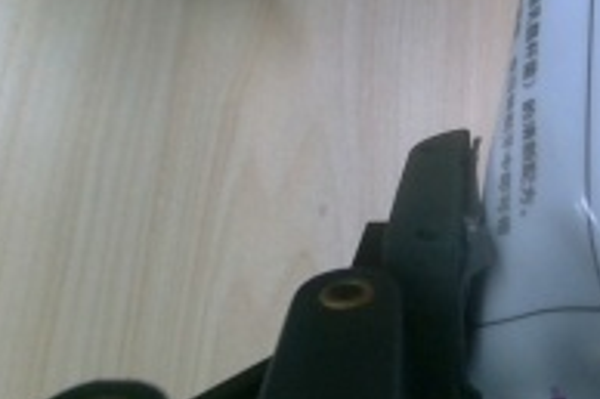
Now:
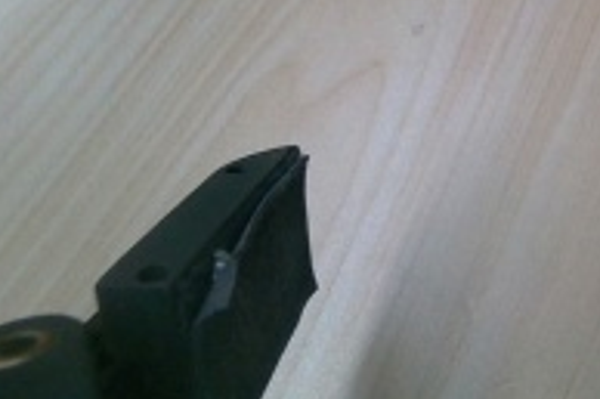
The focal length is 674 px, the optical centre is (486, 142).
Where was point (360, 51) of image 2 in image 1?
[286, 248]
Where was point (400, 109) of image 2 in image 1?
hidden
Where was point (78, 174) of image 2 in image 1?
out of view
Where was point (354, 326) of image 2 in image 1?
out of view
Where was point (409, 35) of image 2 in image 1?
[318, 218]
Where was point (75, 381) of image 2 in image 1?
on the gripper
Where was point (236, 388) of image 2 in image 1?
on the gripper
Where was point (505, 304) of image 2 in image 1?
out of view
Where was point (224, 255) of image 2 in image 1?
on the gripper
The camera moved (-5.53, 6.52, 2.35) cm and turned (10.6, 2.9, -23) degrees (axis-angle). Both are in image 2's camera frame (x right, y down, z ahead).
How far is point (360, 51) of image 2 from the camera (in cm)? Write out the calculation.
Same point in image 1: (286, 248)
Lens distortion: small
Corrected for the turn = (286, 248) rotated by (-10.6, -2.9, 23) degrees = (188, 280)
Parallax in y = 280 - 51 = 229 px
Pixels from centre = 280 - 142 = 138 px
Depth = (focal length * move down - pixels from centre * move ahead) / parallax = (674 * 6.52 - 138 * 2.35) / 229 = (4394.48 - 324.3) / 229 = 4070.18 / 229 = 17.8 cm
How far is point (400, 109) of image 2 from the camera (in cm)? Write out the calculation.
Same point in image 1: hidden, so can't triangulate
Estimated depth ≈ 17.0 cm
